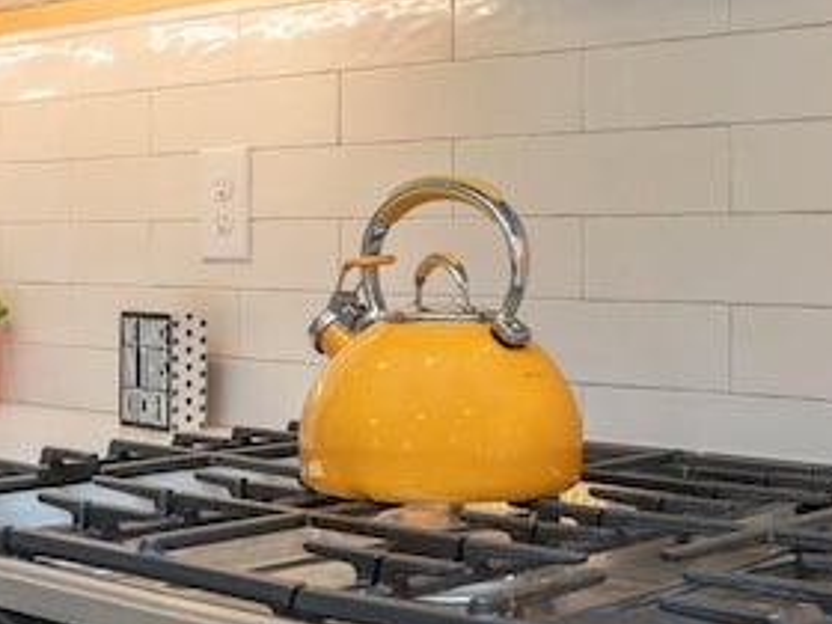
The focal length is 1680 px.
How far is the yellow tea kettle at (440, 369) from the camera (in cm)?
115.2
